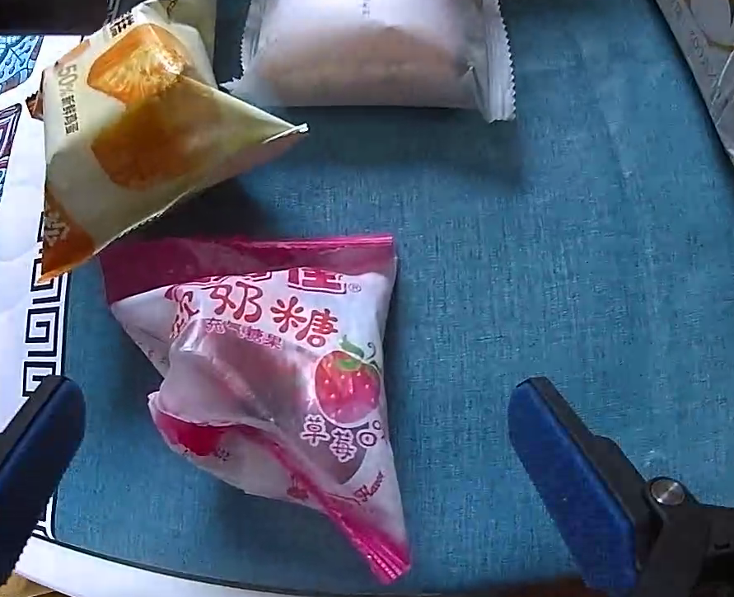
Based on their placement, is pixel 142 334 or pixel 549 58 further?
pixel 549 58

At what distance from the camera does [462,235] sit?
0.161m

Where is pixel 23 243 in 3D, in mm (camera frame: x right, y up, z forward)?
(-161, 22, 198)

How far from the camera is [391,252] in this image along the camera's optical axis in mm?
158

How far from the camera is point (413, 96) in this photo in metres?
0.159

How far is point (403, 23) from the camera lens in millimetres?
147

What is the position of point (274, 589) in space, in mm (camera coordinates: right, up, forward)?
(-26, -97, 146)

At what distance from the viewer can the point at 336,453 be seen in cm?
11.1

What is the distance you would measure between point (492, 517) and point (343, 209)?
0.364 feet

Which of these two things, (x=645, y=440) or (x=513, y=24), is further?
(x=513, y=24)

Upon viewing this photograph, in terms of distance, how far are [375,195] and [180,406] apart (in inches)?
3.68

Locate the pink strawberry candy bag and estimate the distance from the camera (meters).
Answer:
[284, 378], 0.118 meters

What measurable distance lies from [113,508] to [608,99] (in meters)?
0.236

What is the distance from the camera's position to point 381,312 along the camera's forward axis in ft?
0.452

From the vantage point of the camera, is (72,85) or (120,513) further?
(120,513)

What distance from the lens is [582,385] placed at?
14.3 cm

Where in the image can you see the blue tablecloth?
[663, 270]

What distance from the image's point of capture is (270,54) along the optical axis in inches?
6.30

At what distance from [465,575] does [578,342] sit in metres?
0.078
